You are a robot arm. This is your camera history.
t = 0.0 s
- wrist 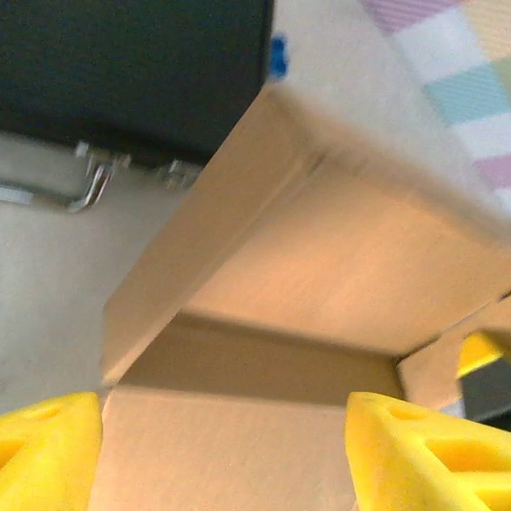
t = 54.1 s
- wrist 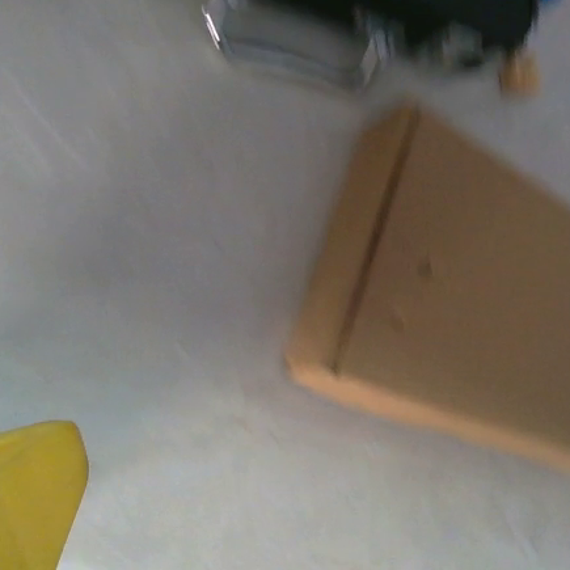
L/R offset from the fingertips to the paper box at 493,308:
right: 9 cm
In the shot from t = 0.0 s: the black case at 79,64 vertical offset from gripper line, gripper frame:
up: 7 cm
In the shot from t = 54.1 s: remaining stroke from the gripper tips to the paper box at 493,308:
19 cm
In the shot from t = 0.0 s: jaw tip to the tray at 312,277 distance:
18 cm
